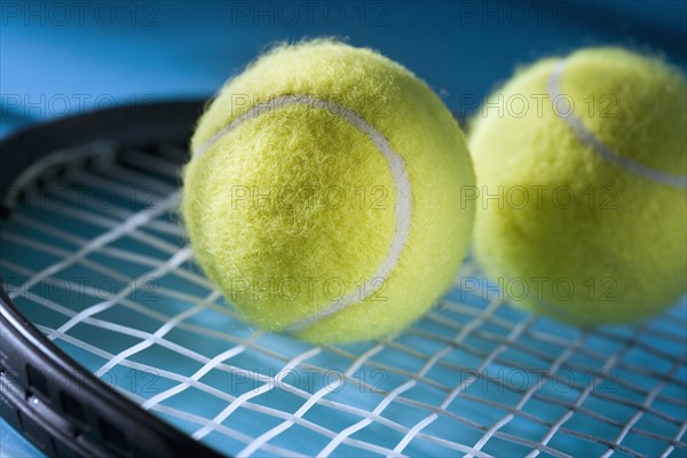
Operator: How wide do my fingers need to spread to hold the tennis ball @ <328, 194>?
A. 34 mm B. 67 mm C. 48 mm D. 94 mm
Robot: B
